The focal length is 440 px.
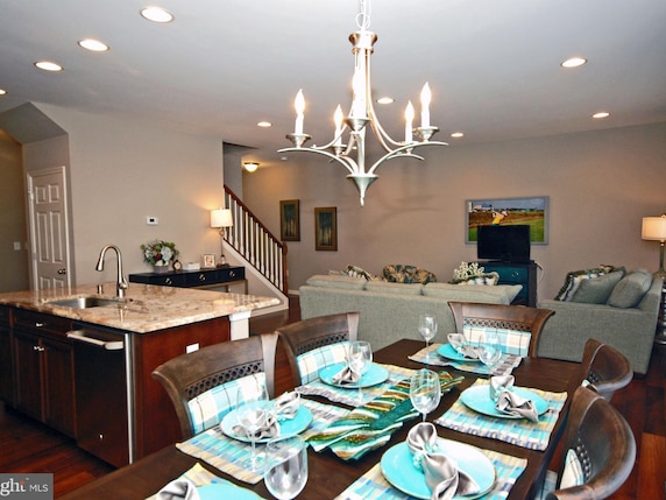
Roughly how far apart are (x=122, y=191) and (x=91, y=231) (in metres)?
0.59

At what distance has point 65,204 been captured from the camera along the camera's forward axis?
16.0 feet

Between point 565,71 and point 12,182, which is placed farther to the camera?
point 12,182

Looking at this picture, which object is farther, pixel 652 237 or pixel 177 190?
pixel 177 190

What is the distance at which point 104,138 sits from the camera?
505cm

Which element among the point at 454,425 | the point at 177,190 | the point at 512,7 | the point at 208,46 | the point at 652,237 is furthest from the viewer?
the point at 177,190

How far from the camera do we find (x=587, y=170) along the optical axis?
5.77 m

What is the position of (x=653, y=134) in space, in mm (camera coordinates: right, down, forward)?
(3988, -1433, 5319)

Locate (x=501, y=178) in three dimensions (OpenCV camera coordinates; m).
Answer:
(2.51, -1.06, 6.45)

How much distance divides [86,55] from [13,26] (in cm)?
49

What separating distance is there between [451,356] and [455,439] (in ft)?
2.46

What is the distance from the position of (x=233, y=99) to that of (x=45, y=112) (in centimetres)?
199

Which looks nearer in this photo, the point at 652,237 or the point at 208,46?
the point at 208,46

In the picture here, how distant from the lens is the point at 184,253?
19.4 feet

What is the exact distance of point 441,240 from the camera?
705 cm

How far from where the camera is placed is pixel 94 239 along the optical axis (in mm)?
5013

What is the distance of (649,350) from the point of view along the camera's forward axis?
369cm

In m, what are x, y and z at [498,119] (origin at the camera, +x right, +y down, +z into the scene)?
(1.94, -1.52, 5.04)

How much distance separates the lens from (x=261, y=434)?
1173 mm

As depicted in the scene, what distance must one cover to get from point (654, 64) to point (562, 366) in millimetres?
2838

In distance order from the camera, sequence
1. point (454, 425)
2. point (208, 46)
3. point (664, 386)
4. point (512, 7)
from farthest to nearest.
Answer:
point (664, 386)
point (208, 46)
point (512, 7)
point (454, 425)

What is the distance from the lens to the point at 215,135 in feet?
19.6

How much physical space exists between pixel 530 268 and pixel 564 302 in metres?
1.99
